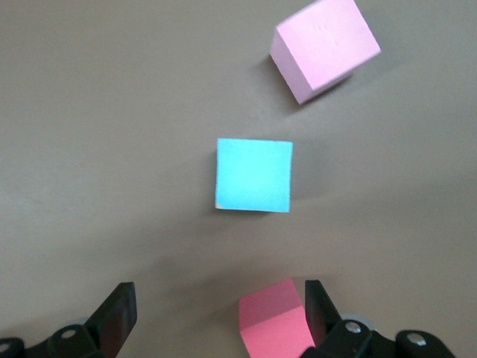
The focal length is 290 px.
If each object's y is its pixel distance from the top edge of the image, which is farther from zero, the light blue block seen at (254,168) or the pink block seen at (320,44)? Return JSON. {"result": "the light blue block"}
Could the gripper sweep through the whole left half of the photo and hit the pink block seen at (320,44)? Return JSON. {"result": "no"}
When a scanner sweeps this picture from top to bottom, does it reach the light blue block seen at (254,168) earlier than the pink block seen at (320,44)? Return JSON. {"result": "no"}
